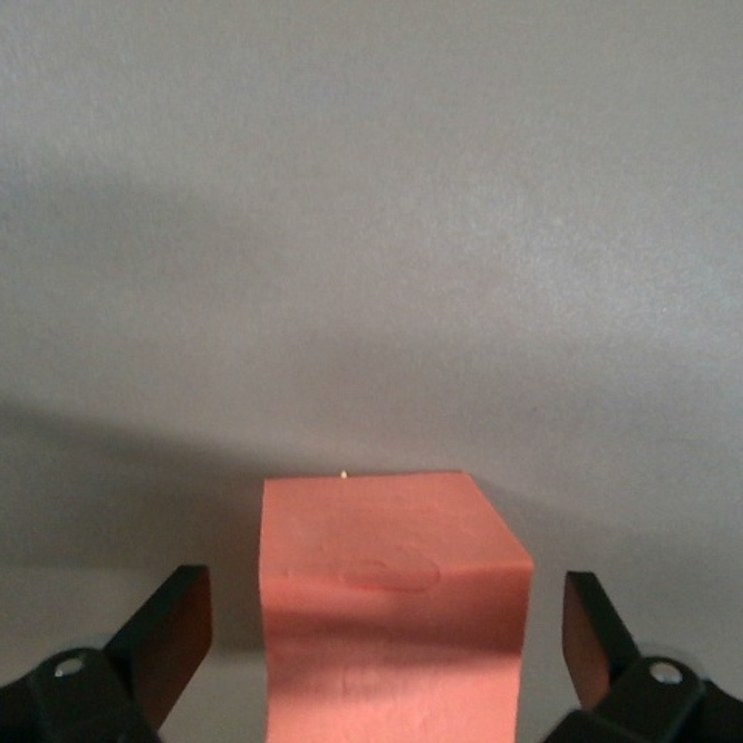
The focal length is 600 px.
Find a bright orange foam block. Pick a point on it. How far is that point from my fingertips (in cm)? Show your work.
Where the fingertips would meet: pixel (388, 604), depth ≈ 16.4 cm
Bright orange foam block: pixel (395, 579), depth ≈ 12.6 cm
Forward = object depth − fingertip depth = 12.6 − 16.4 = -3.8 cm
Right of the fingertips ≈ 0.4 cm
Down from the fingertips ≈ -2.0 cm
Straight-line distance = √(forward² + right² + down²) = √((-3.8)² + 0.4² + (-2.0)²) = 4.3 cm
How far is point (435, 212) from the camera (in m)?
0.168
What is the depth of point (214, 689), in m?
0.184
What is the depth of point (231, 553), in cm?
17.6
